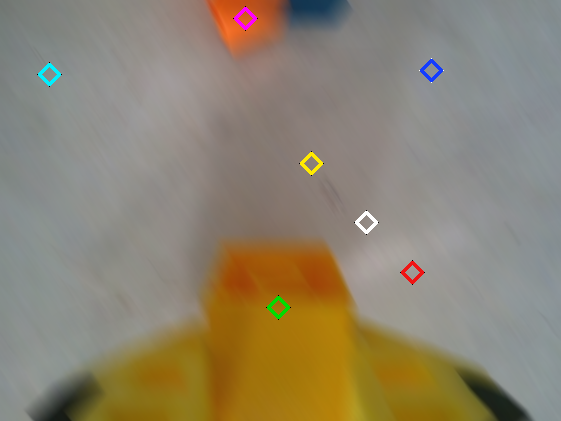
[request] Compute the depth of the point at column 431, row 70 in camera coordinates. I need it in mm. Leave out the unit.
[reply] 124
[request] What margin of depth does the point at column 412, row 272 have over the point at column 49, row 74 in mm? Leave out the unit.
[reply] 24
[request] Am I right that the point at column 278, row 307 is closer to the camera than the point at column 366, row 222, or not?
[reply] Yes
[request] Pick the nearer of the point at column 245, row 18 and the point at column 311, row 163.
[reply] point at column 245, row 18
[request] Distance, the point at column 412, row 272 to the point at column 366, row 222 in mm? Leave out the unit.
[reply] 29
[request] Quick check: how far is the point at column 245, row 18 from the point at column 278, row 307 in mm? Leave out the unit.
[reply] 79
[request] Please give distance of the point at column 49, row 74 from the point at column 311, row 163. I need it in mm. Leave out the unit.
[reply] 95
